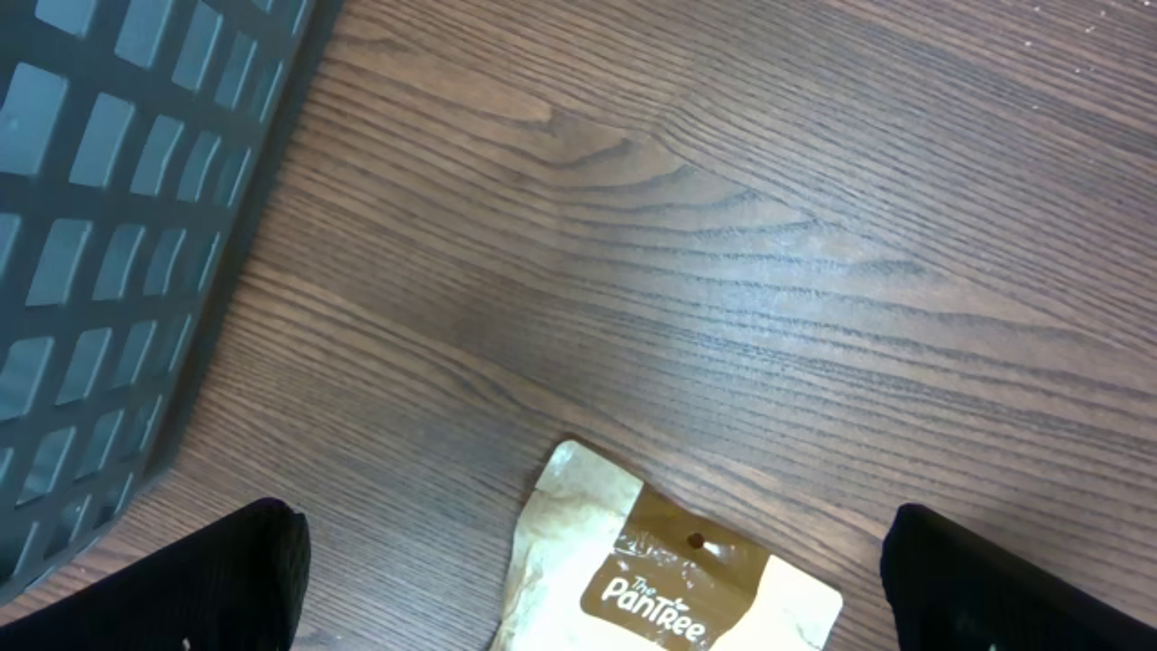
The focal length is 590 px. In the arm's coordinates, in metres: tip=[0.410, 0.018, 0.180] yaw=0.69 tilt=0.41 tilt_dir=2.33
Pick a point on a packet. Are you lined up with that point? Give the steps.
Packet: pixel (633, 577)
Going straight down, the gripper lands at: (592, 381)
Gap right in the picture ≈ 0.021 m
Gap up in the picture ≈ -0.086 m
Picture right, in the arm's axes = (cos(yaw), sin(yaw)) = (cos(0.69), sin(0.69)) = (0.771, 0.637)
Picture up, in the arm's axes = (-sin(yaw), cos(yaw)) = (-0.637, 0.771)
Move = gap right × picture right + gap up × picture up = 0.021 × (0.771, 0.637) + (-0.086) × (-0.637, 0.771) = (0.071, -0.053) m
New position = tip + move = (0.410, 0.018) + (0.071, -0.053) = (0.481, -0.035) m
Length of the move = √(0.071² + (-0.053)²) = 0.089 m
Lined up (within 0.02 m)? 0.089 ≥ 0.02, so no
